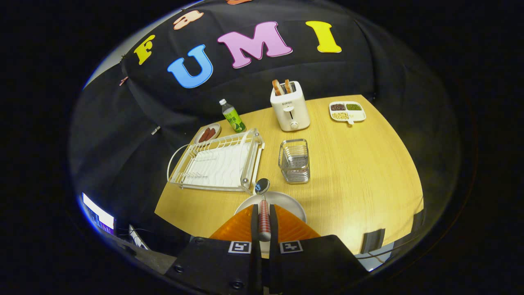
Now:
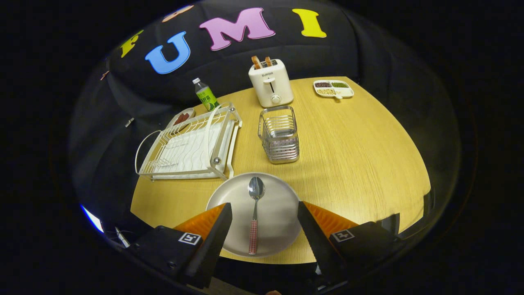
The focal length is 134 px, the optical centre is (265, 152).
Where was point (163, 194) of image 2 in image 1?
[192, 201]
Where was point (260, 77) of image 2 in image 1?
[281, 105]
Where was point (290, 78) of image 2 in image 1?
[308, 99]
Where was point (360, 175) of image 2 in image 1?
[357, 197]
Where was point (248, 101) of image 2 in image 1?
[269, 123]
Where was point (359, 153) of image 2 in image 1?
[360, 177]
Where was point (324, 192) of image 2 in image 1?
[325, 209]
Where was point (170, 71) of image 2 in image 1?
[195, 85]
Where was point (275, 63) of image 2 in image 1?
[293, 87]
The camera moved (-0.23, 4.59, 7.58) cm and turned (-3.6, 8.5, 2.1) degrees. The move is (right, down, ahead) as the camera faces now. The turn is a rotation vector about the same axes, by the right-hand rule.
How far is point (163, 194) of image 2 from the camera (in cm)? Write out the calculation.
Same point in image 1: (192, 201)
Lens distortion: too large to triangulate
Depth by eye ≈ 32.7 cm
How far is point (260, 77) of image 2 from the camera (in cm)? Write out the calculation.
Same point in image 1: (281, 105)
Lens distortion: too large to triangulate
Depth by eye ≈ 33.4 cm
